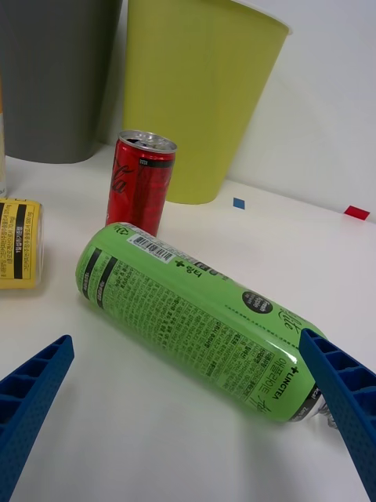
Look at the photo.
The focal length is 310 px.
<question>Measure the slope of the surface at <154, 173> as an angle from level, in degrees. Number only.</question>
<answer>89</answer>
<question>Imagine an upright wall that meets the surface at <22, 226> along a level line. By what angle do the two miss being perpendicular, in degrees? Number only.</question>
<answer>34</answer>
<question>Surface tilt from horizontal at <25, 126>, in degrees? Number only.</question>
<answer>84</answer>
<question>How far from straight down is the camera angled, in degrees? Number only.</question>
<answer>58</answer>
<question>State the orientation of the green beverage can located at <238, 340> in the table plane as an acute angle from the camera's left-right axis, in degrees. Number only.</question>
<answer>29</answer>
